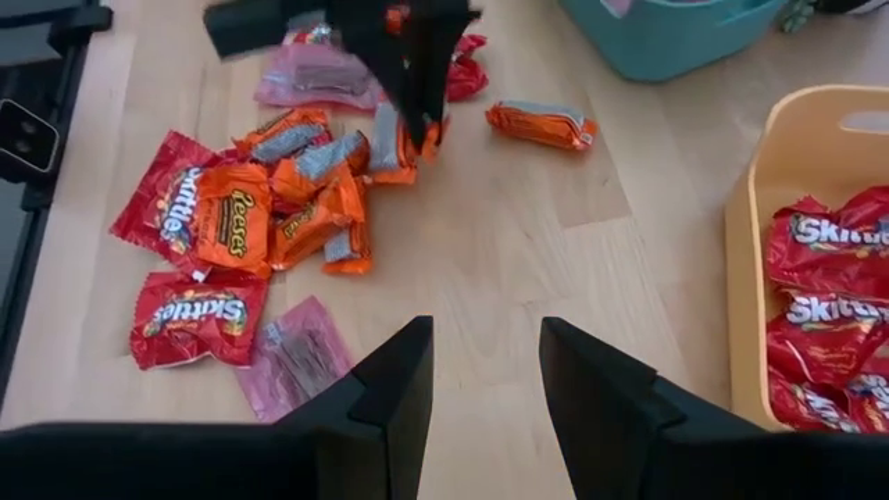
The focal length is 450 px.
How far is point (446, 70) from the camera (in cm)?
24.5
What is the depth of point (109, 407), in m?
0.28
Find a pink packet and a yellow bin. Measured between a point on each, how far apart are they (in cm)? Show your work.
Pink packet: at (300, 354), depth ≈ 27.5 cm
Yellow bin: at (820, 159), depth ≈ 26.1 cm
Difference across the image ≈ 33.2 cm
Depth difference = 27.5 - 26.1 = 1.4 cm
Straight-line distance = sqrt(difference across the image^2 + depth difference^2) = sqrt(33.2^2 + 1.4^2) = 33.2 cm
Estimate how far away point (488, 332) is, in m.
0.27
